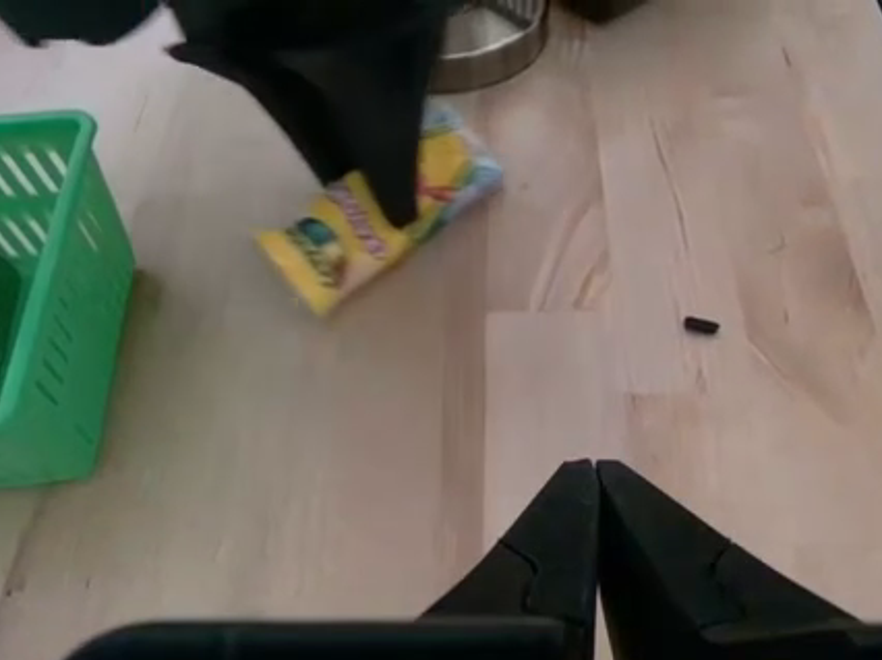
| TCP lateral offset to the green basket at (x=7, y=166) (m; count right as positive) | -0.18 |
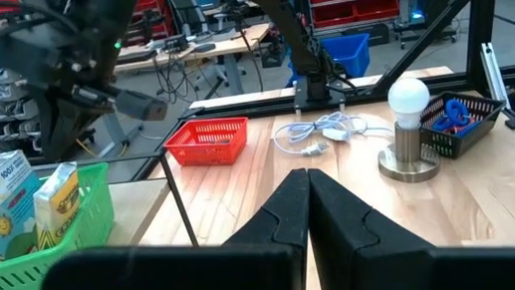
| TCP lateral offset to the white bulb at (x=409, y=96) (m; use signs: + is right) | 0.18 |
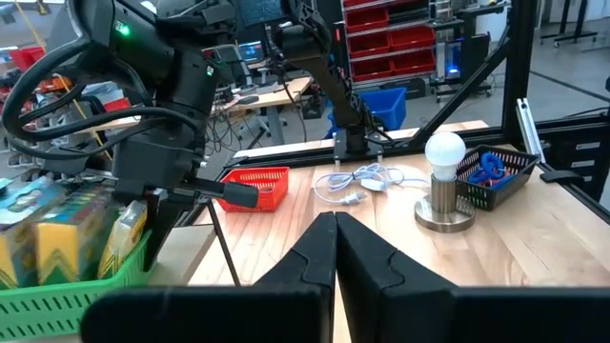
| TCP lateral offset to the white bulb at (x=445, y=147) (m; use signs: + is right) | 0.20 |
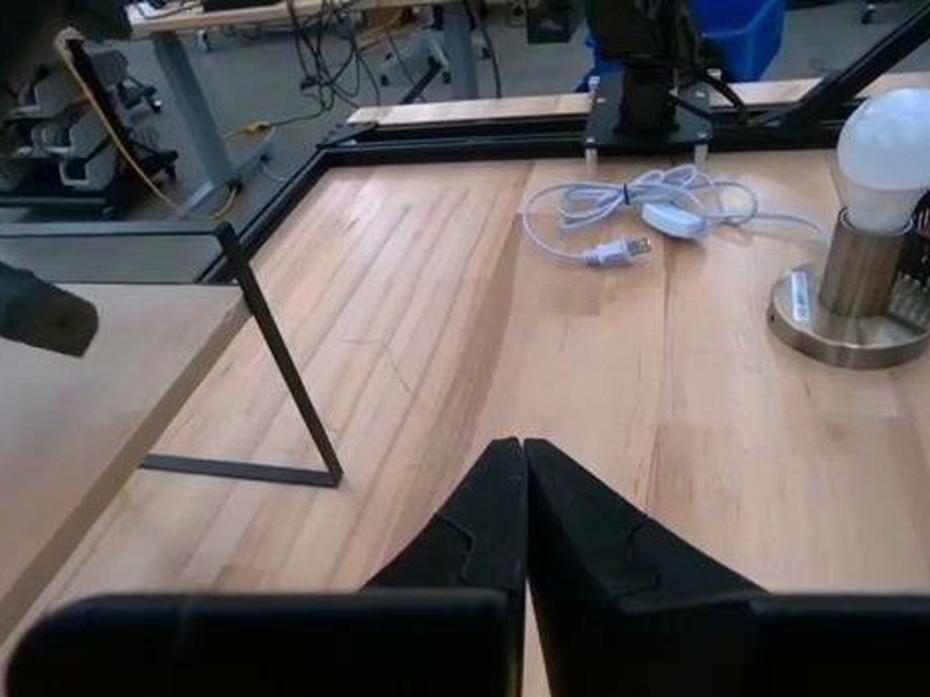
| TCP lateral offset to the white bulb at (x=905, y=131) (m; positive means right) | 0.22 |
